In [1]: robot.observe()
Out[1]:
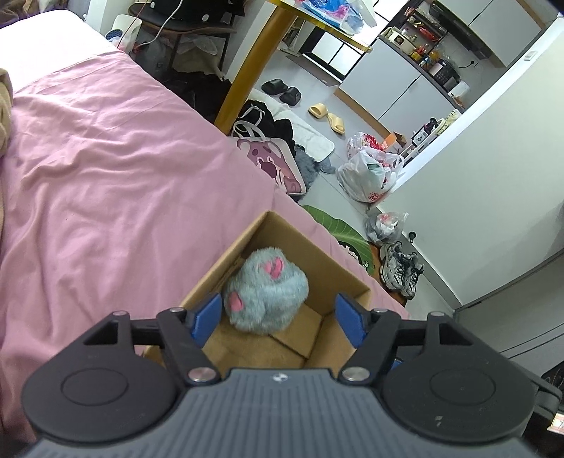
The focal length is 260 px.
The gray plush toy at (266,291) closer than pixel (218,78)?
yes
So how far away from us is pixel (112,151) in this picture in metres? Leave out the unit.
0.314
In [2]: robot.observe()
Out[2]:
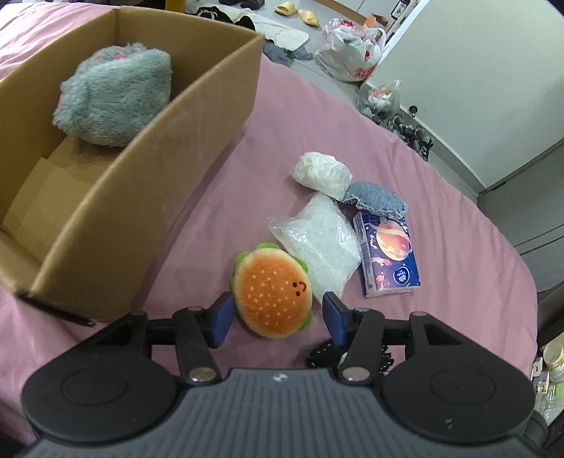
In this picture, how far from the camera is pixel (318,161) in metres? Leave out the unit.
0.204
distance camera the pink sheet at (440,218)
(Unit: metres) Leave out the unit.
0.272
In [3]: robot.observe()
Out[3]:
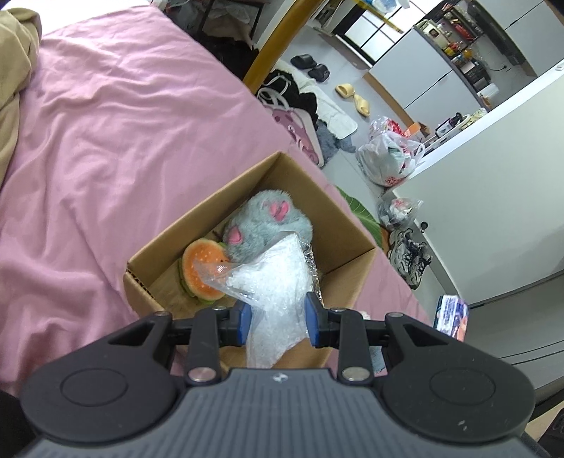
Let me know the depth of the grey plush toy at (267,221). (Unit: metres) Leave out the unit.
0.252
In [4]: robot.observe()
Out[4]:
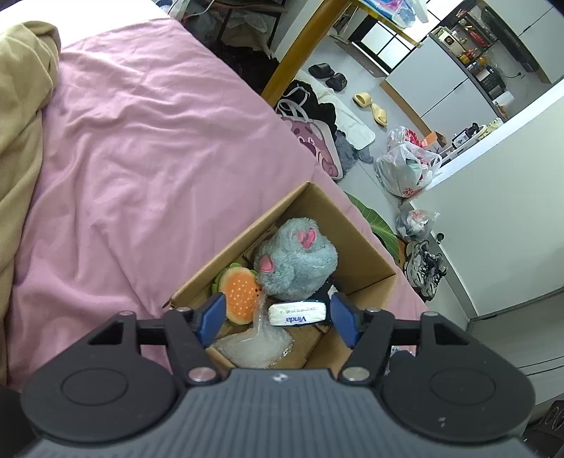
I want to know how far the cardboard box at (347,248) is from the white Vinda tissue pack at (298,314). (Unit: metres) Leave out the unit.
0.111
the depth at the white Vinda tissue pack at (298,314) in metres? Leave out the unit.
0.232
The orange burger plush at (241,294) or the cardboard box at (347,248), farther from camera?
cardboard box
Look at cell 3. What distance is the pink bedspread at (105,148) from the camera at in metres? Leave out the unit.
0.259
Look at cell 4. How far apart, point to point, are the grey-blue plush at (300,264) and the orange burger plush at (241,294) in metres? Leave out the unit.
0.064
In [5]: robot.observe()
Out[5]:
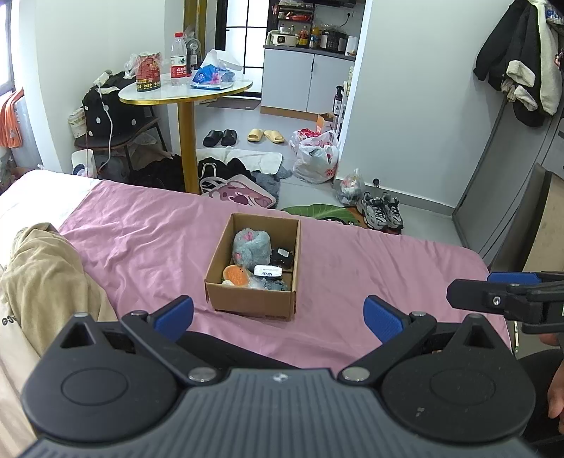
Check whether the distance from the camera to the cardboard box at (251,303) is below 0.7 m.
yes
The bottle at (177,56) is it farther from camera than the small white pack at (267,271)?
yes
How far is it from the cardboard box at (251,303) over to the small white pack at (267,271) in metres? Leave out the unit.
0.074
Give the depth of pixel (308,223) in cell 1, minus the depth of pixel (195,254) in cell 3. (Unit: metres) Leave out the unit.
0.189
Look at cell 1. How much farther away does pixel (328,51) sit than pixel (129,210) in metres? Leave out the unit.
2.084
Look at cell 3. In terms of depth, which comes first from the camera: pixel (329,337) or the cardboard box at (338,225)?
pixel (329,337)
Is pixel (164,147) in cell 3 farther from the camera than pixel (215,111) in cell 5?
no
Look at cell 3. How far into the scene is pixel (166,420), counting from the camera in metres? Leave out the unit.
0.042
